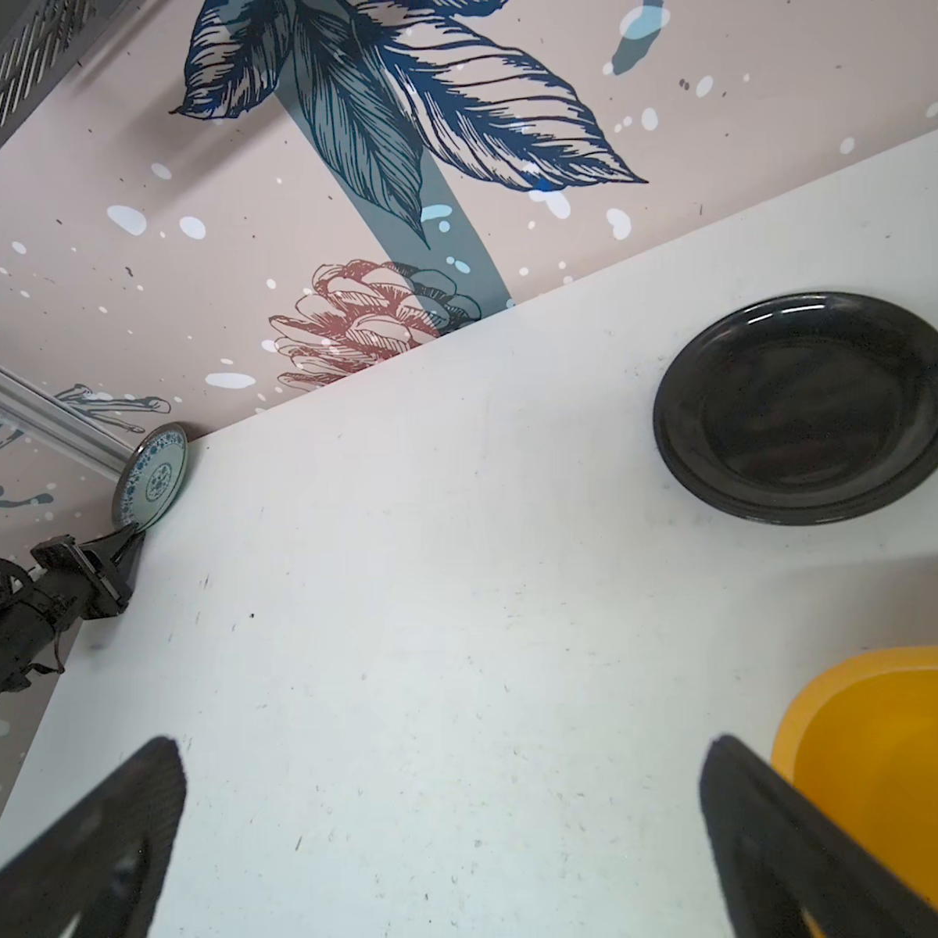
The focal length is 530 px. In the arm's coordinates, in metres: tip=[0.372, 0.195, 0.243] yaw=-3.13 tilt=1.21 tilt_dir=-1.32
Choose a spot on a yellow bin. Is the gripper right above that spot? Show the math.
Yellow bin: pixel (917, 731)
Spot straight below the gripper: (700, 849)
Error right in the picture ≈ 0.098 m
Error up in the picture ≈ 0.032 m
Picture right, in the arm's axes = (cos(yaw), sin(yaw)) = (cos(-3.13), sin(-3.13)) = (-1.000, -0.012)
Picture up, in the arm's axes = (-sin(yaw), cos(yaw)) = (0.012, -1.000)
Move = error right × picture right + error up × picture up = 0.098 × (-1.000, -0.012) + 0.032 × (0.012, -1.000) = (-0.098, -0.033) m
Goal = tip + move = (0.372, 0.195) + (-0.098, -0.033) = (0.274, 0.162) m
Length of the move = √((-0.098)² + (-0.033)²) = 0.103 m
Lined up (within 0.02 m)? 0.103 ≥ 0.02, so no
